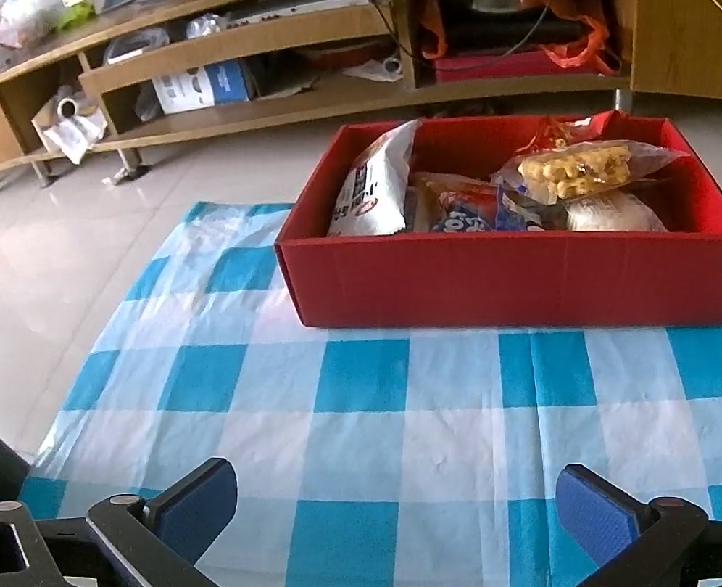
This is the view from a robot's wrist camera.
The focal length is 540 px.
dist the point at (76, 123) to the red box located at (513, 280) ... 1.238 m
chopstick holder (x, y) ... not visible
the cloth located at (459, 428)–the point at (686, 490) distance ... 0.129 m
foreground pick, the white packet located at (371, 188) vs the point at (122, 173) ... the white packet located at (371, 188)
